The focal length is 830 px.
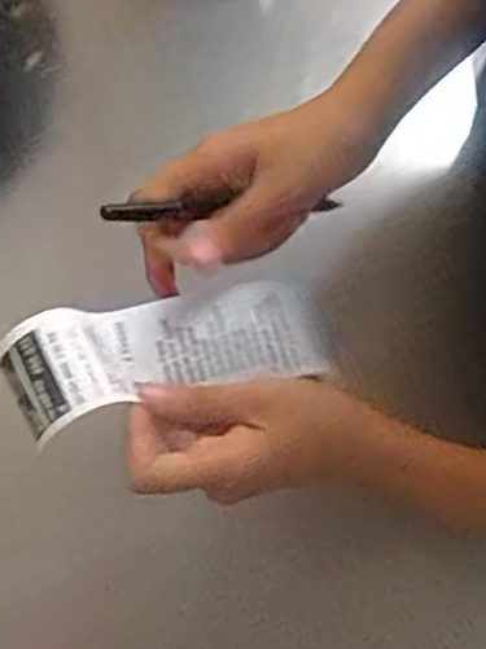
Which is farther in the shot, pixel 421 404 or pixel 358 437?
pixel 421 404

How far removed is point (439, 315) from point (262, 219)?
226mm

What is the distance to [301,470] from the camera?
0.407 meters

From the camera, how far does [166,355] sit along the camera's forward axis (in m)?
0.417

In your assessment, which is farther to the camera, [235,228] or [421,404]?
[421,404]

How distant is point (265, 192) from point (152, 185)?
56mm

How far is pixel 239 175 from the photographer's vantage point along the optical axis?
416 millimetres

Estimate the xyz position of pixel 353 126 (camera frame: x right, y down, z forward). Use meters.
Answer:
(0.056, -0.098, 0.421)

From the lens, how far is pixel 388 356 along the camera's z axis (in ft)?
1.964

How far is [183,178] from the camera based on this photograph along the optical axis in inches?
16.48

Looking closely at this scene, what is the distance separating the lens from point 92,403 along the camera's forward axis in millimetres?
380

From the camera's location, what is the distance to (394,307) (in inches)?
23.50

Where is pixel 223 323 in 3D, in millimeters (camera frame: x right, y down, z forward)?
(-9, 0, 424)

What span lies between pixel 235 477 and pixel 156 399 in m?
0.055

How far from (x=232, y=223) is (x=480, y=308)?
0.834ft

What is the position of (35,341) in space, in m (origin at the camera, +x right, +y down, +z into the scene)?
(-0.095, 0.009, 0.393)

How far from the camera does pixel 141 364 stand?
1.357 ft

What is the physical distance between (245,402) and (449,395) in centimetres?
23.0

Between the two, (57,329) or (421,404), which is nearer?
(57,329)

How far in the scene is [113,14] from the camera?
721 mm

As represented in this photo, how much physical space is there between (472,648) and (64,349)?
1.750 ft
